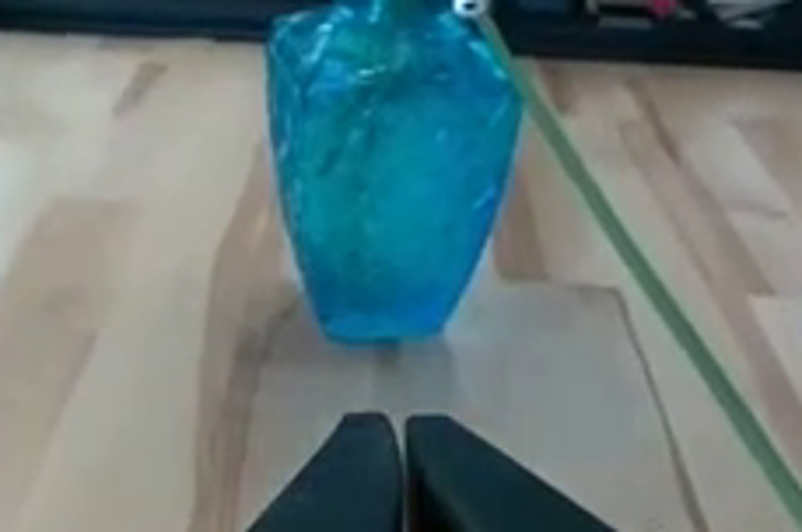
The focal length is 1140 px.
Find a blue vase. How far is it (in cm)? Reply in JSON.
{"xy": [393, 124], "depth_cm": 30.2}
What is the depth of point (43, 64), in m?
0.607
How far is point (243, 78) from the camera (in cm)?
60.0
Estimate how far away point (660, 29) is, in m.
0.644
